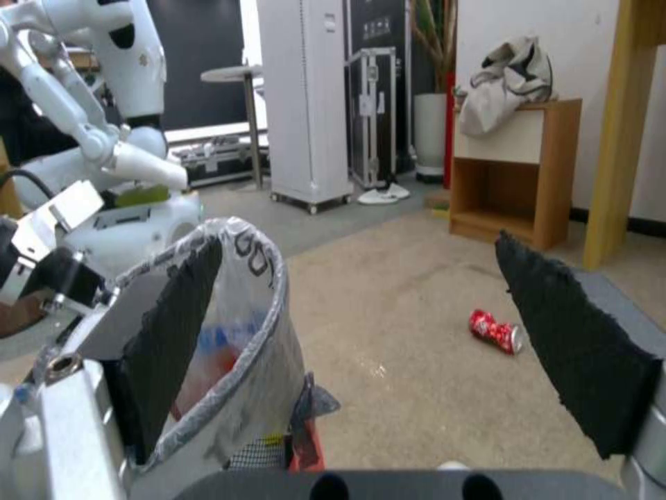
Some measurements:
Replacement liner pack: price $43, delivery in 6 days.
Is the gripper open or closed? The gripper is open.
depth of pixel 532,201
Give it in metres. 1.52 meters
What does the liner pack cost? The liner pack costs $43.
Is pixel 292,127 nearer the camera than the can at pixel 494,332 is? Return a boolean. false
i need the depth for pixel 618,243
Give it in metres. 1.34 meters
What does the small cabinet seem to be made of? It seems to be made of wood.
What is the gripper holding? Nothing
